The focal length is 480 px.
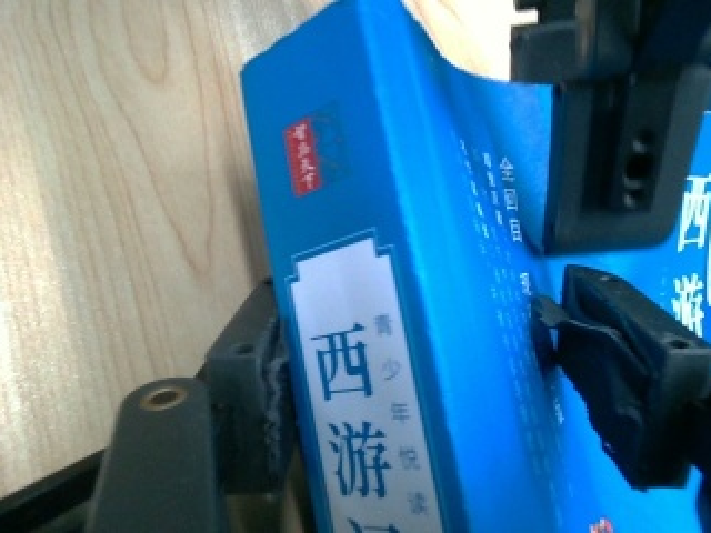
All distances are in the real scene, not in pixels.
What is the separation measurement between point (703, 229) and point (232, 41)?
6.34 inches

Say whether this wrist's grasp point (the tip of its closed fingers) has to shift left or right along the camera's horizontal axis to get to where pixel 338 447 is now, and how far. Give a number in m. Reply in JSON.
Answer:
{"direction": "left", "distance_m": 0.021}

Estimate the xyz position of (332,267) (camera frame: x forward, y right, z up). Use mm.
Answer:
(84, -4, 0)

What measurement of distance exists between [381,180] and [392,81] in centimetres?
1.8

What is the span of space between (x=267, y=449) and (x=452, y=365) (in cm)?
2.9

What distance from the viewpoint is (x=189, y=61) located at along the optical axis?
12.5 cm

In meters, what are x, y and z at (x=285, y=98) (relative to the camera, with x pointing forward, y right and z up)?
(0.078, -0.011, 0.027)

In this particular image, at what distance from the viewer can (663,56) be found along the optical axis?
0.063 meters

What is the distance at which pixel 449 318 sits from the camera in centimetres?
7.5

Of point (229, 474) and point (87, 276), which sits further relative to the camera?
point (87, 276)

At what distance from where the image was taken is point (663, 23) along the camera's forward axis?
62 millimetres

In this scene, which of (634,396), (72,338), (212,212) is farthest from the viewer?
(212,212)

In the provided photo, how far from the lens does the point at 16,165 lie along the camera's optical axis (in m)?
0.098

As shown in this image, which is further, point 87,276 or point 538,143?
point 538,143

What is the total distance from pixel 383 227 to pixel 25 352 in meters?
0.066

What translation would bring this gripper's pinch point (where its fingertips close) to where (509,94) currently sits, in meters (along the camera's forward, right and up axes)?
(0.005, 0.020, 0.049)

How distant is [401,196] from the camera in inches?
3.00

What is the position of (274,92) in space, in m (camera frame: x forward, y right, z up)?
(0.080, -0.013, 0.028)

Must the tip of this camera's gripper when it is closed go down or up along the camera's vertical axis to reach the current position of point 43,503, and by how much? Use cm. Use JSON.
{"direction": "down", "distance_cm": 2.2}

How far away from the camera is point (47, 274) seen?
0.095m

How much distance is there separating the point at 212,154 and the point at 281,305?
0.058 metres

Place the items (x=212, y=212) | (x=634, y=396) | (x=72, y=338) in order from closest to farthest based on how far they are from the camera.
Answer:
1. (x=634, y=396)
2. (x=72, y=338)
3. (x=212, y=212)

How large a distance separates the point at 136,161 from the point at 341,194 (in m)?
0.057

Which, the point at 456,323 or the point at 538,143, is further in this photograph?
the point at 538,143

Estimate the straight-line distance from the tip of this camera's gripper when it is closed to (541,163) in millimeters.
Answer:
45

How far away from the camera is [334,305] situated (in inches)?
3.28

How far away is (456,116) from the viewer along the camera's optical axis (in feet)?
0.313
